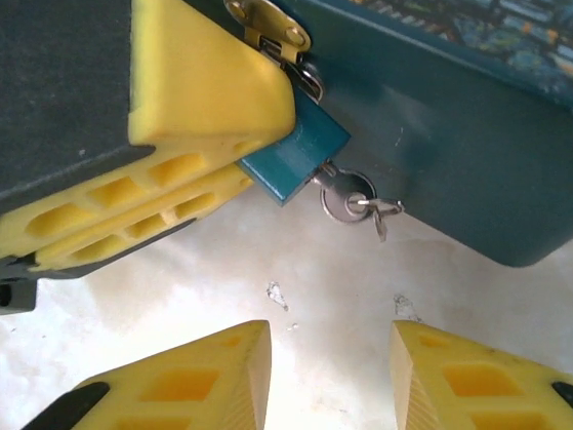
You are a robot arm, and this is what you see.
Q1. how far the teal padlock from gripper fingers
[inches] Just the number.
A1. 1.7

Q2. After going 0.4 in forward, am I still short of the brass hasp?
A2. yes

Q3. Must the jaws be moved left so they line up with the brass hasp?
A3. yes

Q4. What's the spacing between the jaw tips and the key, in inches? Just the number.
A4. 1.3

